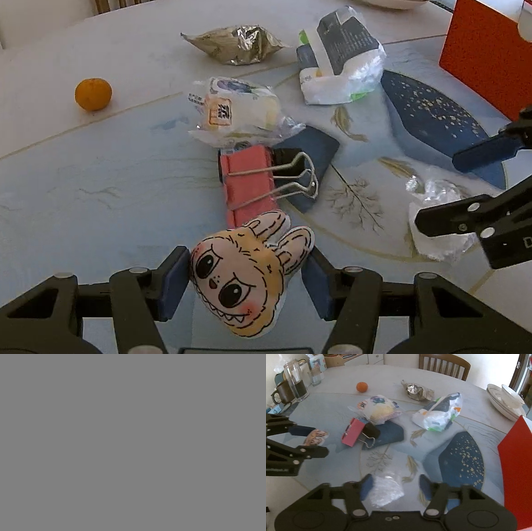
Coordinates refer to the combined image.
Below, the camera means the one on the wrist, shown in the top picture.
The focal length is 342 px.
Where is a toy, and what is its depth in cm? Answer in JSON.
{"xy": [251, 281], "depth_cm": 12.7}
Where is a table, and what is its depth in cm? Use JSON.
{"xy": [45, 188], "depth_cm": 24.8}
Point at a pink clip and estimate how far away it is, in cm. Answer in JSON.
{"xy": [249, 183], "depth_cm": 21.5}
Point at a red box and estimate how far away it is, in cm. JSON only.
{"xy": [508, 61], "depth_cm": 28.3}
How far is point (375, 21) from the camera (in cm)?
46.6
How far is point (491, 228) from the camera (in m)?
0.123
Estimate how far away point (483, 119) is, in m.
0.306
